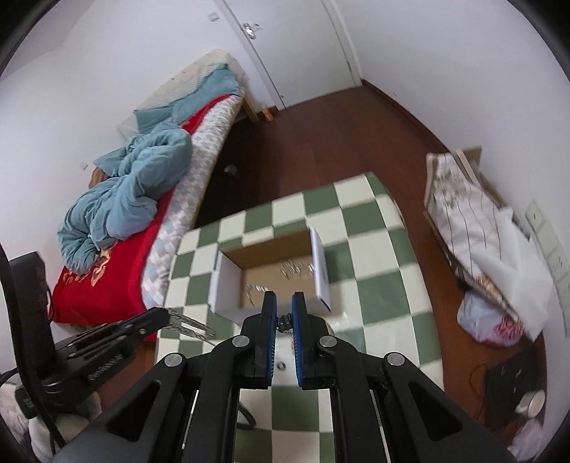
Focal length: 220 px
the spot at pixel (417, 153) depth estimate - 101.7cm
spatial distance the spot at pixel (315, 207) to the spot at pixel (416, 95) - 115.5cm
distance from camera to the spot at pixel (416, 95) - 90.1cm
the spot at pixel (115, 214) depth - 60.2cm
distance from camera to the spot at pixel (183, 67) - 149.5cm
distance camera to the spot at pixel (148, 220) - 65.2cm
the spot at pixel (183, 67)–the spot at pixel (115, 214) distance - 191.2cm
